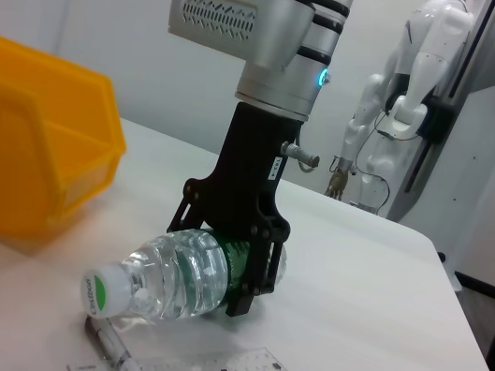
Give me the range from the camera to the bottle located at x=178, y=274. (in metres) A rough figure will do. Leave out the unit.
0.37

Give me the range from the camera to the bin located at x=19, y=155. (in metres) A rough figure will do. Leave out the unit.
0.42

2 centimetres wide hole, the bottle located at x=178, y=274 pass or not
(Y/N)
N.

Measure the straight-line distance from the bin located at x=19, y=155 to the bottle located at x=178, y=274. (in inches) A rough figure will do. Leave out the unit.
6

